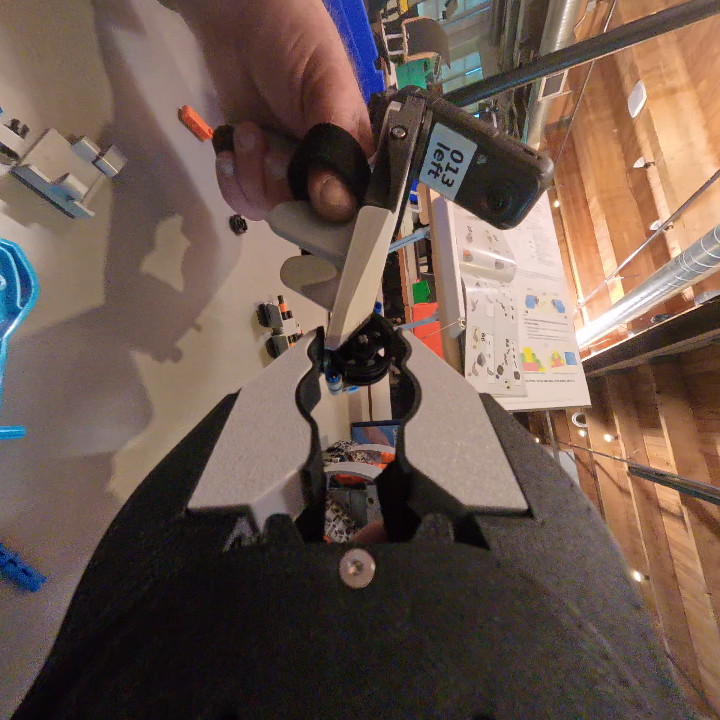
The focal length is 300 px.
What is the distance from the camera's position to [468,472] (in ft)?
0.23

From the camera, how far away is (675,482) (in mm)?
3297

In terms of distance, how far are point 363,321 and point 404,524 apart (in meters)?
0.09

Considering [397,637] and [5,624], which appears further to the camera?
[5,624]

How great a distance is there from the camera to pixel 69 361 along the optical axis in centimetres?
13.8

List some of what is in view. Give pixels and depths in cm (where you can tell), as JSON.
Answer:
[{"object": "open instruction booklet", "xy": [506, 311], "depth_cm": 46.3}, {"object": "black wheel", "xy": [362, 362], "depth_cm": 13.4}, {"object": "grey bracket", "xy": [58, 171]}]

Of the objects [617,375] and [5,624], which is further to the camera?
[617,375]

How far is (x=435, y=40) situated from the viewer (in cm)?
238.7

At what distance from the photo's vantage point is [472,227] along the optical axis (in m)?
0.47

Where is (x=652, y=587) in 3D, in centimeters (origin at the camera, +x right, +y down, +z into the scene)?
(421.4, 328.0, 434.9)

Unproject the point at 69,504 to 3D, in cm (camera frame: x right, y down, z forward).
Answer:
(-12.6, 6.3, 13.1)

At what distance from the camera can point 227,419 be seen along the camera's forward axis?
3.27 inches

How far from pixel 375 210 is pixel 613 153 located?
6.09m

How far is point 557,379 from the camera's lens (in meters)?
0.50

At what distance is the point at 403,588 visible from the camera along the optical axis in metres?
0.05

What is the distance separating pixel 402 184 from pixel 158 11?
23.6 centimetres

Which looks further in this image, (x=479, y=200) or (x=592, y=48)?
(x=592, y=48)

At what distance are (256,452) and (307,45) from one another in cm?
18.6
